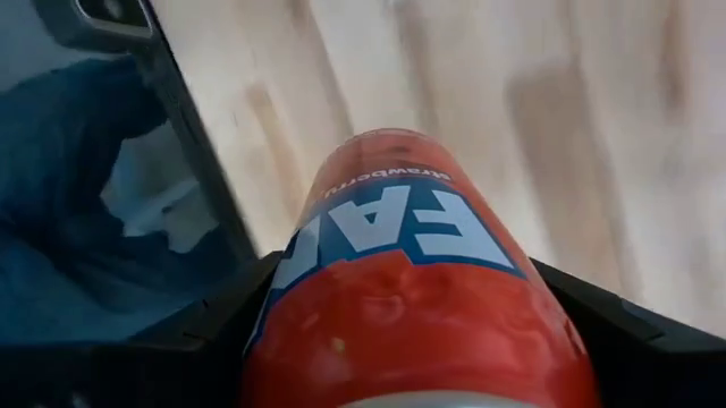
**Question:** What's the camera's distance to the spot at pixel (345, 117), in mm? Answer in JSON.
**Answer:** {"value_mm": 224}

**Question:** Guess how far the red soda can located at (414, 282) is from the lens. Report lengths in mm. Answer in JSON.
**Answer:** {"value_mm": 58}

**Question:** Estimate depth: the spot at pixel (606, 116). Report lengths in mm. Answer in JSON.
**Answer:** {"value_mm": 200}

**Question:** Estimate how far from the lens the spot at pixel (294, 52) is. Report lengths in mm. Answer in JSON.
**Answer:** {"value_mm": 219}

